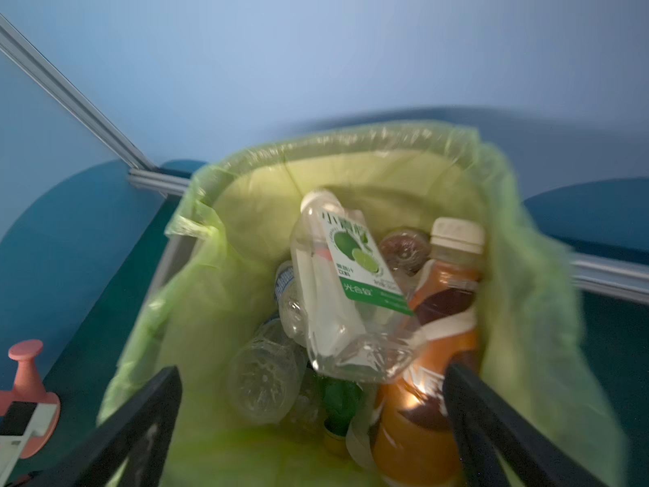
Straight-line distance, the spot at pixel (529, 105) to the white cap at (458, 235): 16.7 centimeters.
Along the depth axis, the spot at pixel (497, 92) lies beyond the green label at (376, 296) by 6.2 centimeters.
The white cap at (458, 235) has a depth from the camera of 18.0 centimeters.
